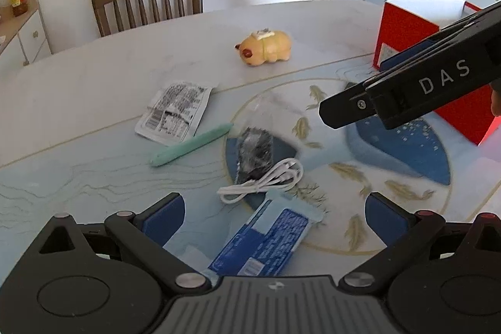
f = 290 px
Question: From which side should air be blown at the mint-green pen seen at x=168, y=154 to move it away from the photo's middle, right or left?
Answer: right

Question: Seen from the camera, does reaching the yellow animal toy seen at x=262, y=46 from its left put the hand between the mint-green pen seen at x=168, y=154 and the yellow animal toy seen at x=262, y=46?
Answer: yes

